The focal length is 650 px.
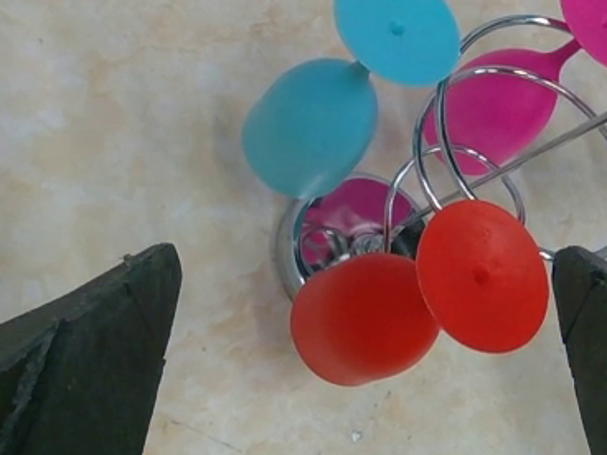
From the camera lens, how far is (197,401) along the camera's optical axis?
47.6 cm

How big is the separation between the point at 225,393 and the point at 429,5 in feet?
1.007

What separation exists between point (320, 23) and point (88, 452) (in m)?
0.560

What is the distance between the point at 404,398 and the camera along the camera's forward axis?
1.757ft

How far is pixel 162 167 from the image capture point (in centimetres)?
51.6

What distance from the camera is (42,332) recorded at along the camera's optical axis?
0.101 meters

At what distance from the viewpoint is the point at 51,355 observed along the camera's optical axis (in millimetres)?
97

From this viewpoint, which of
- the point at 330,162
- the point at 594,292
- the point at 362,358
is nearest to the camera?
the point at 594,292

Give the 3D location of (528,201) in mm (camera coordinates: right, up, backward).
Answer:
(235, 26, -654)

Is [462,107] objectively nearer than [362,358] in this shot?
No

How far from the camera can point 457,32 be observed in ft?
1.120

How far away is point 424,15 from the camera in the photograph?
13.37 inches

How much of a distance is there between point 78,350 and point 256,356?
0.403 metres

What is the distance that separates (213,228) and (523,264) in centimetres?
27.2

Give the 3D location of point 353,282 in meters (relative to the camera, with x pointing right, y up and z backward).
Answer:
(0.031, -0.033, -0.387)

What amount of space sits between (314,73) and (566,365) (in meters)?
0.396

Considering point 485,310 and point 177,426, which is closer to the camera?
point 485,310

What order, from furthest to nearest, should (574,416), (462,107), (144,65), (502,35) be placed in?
(502,35) > (574,416) > (144,65) > (462,107)

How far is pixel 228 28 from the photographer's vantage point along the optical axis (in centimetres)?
57.4

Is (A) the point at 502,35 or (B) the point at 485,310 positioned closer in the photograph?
(B) the point at 485,310

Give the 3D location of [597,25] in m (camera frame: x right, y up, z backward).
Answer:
(0.176, 0.120, -0.362)

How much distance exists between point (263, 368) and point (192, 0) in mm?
322

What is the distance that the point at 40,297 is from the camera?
458 millimetres
